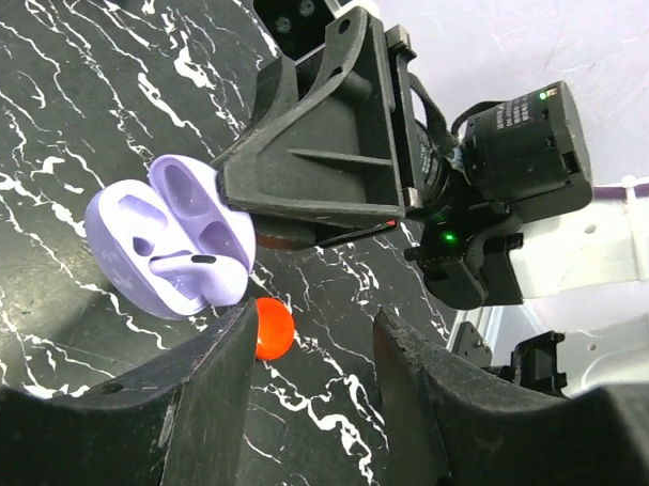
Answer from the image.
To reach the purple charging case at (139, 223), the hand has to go left.
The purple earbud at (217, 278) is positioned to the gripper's left.
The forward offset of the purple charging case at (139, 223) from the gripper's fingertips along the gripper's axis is 11 millimetres.
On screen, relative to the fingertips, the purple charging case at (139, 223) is higher.
